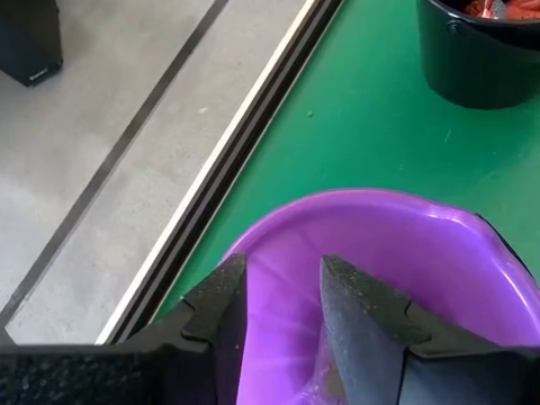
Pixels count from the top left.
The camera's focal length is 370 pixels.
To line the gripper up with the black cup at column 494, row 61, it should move 6.1 in right and 2.5 in up.
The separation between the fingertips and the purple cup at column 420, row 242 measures 4.5 in.
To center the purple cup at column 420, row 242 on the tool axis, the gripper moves 3.1 in right and 1.1 in down.
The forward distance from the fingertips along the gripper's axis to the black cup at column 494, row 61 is 6.7 in.
